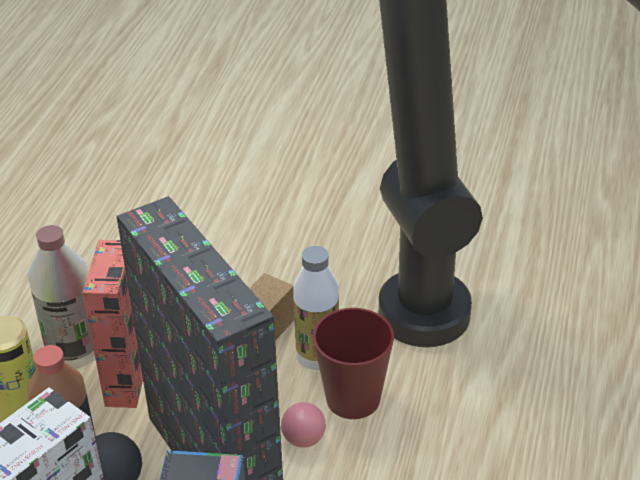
depth at the can near <14, 365>: 130 centimeters
depth at the ball near <303, 424>: 131 centimeters
depth at the bottle near <61, 297>: 136 centimeters
depth at the spot at <174, 24>: 205 centimeters
depth at the spot at <108, 398>: 138 centimeters
